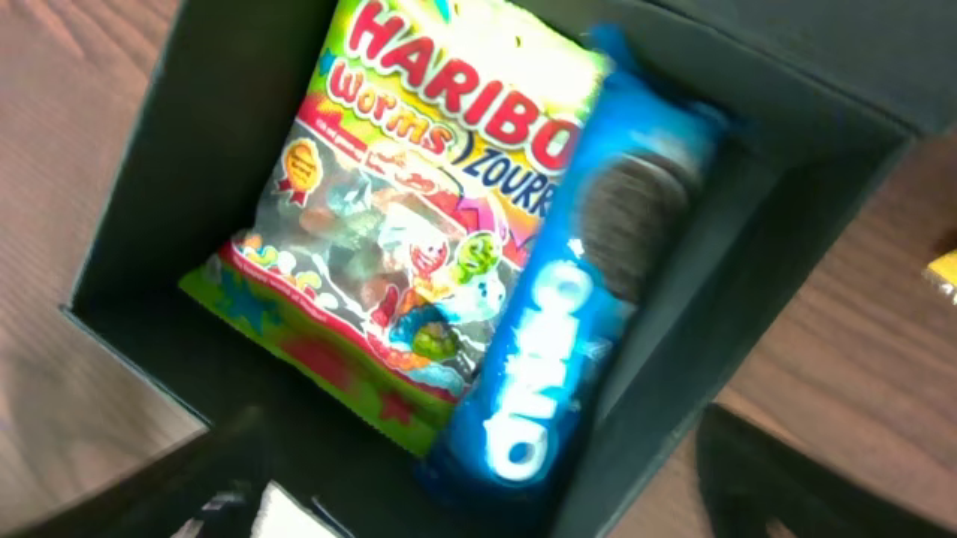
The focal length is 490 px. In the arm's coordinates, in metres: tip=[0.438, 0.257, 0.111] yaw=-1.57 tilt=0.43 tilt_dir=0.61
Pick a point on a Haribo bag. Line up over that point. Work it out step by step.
Haribo bag: pixel (364, 281)
Going straight down, the gripper lands at: (530, 352)
Offset right in the image ≈ -0.072 m
Offset up in the image ≈ 0.020 m
Image right, in the arm's axes = (cos(yaw), sin(yaw)) = (cos(-1.57), sin(-1.57)) = (0.001, -1.000)
Image up, in the arm's axes = (-sin(yaw), cos(yaw)) = (1.000, 0.001)
Move = offset right × image right + offset up × image up = -0.072 × (0.001, -1.000) + 0.020 × (1.000, 0.001) = (0.020, 0.072) m
Goal = tip + move = (0.438, 0.257) + (0.020, 0.072) = (0.458, 0.329) m
Distance to move = √(0.020² + 0.072²) = 0.075 m
Lined up to begin with (within 0.02 m)? 0.075 ≥ 0.02, so no
